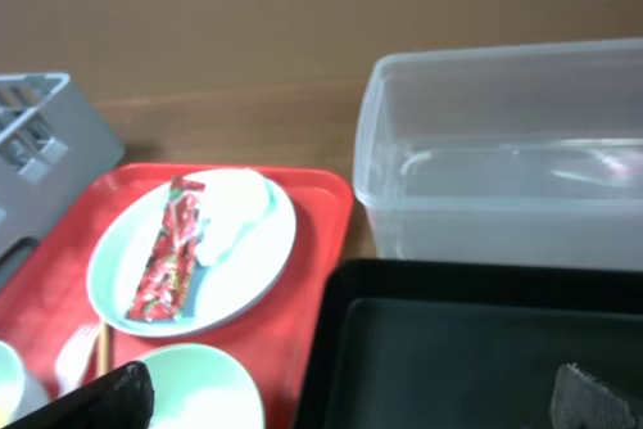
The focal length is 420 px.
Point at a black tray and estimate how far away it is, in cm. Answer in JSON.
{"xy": [484, 347], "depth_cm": 29.0}
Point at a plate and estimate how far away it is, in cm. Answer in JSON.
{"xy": [259, 251], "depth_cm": 36.9}
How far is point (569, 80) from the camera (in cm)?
35.7
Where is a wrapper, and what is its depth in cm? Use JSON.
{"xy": [166, 252], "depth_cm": 36.0}
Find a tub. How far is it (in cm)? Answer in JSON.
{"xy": [561, 154], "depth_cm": 40.3}
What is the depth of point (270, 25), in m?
0.523
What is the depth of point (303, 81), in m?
0.572
